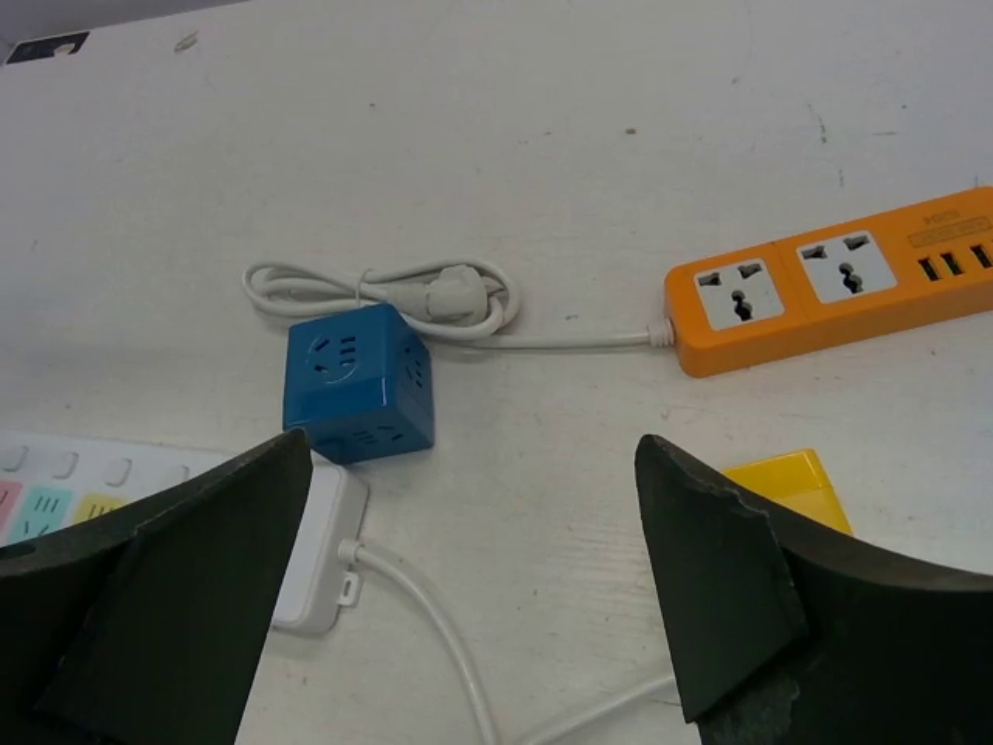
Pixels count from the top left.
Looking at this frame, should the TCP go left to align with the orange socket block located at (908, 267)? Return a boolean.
false
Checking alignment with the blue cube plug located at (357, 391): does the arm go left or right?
left
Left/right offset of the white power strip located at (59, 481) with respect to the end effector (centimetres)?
24.9 centimetres left
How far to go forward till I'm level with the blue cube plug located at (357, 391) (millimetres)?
95 millimetres
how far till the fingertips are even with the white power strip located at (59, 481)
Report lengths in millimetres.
92 millimetres
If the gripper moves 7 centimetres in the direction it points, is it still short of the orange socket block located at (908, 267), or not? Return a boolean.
true
